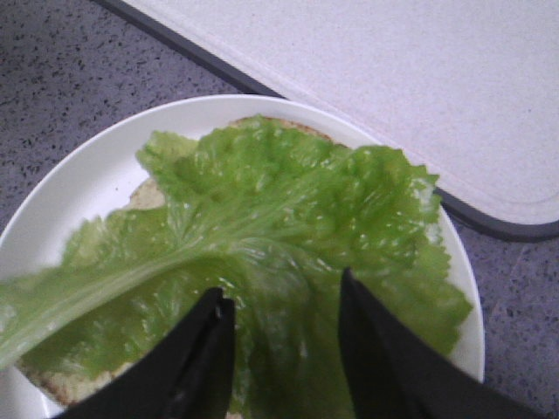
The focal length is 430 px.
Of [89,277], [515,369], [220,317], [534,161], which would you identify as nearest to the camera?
[220,317]

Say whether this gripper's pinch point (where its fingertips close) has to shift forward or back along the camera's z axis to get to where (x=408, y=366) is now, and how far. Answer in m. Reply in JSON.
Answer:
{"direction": "back", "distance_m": 0.042}

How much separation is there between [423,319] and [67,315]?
11.8 cm

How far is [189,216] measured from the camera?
0.509 feet

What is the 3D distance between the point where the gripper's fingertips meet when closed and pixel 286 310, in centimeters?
2.0

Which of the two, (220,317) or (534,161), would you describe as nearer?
(220,317)

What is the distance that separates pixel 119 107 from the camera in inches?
8.62

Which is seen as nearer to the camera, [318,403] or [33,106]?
[318,403]

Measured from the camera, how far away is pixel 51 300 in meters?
0.15

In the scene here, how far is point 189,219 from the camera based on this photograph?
0.507 ft

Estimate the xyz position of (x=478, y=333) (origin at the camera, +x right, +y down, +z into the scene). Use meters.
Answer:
(0.073, 0.048, 0.156)

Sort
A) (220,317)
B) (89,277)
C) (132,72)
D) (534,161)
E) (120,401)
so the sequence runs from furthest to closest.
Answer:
(132,72), (534,161), (89,277), (220,317), (120,401)

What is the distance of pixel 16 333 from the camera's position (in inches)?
5.73

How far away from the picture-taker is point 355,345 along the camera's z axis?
0.10 metres

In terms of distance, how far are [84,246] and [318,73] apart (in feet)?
0.46

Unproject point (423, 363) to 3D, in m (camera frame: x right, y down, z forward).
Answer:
(0.025, 0.028, 0.075)

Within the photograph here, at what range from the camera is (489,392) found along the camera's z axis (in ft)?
0.22

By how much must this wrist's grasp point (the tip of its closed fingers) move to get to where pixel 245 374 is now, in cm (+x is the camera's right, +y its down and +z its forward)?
(-1.2, 2.2, 1.6)

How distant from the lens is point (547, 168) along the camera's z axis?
0.670 ft

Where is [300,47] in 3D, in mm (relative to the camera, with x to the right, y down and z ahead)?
(13, -81, 229)

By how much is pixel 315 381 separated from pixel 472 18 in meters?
0.21

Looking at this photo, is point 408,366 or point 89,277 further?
point 89,277

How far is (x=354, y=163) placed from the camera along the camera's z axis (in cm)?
16.3

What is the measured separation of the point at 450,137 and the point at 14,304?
19.7 cm

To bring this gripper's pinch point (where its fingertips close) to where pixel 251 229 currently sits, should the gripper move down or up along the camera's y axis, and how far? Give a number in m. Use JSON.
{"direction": "up", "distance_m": 0.021}

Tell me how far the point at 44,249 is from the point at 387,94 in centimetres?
17.4

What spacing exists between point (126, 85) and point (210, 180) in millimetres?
91
